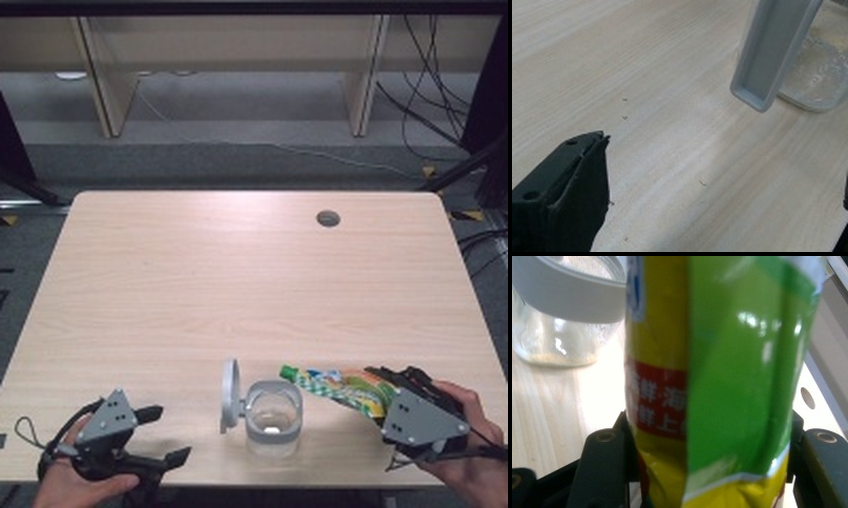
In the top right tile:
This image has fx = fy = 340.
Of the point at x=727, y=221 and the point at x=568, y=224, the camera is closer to the point at x=568, y=224.
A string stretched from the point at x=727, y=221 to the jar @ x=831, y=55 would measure 10cm.
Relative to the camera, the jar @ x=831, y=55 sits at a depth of 17cm.
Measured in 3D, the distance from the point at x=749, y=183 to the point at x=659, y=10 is 14cm.
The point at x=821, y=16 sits 15cm from the camera.
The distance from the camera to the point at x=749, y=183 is 17cm.
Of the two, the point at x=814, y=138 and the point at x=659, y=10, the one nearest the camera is the point at x=814, y=138.
